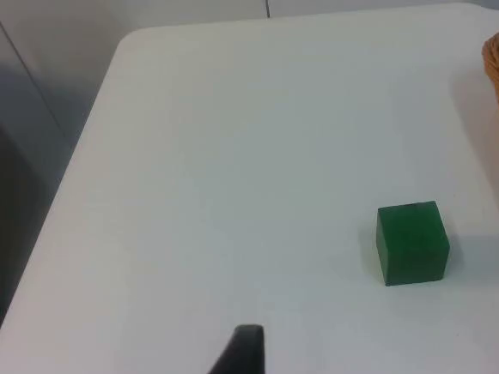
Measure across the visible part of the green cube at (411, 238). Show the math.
Actual size ~ 6.7 cm
Endpoints: (407, 204), (417, 282)
Size in pixels = sqrt((417 - 407)**2 + (282 - 204)**2) = 79 px
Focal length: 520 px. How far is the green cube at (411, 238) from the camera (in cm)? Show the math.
Depth = focal length * actual size / size in pixels = 520 * 6.7 / 79 = 44.1 cm
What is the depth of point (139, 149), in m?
0.600
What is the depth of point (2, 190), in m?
0.966
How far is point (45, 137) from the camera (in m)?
0.931
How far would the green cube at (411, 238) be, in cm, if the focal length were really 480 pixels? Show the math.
Depth = focal length * actual size / size in pixels = 480 * 6.7 / 79 = 40.7 cm
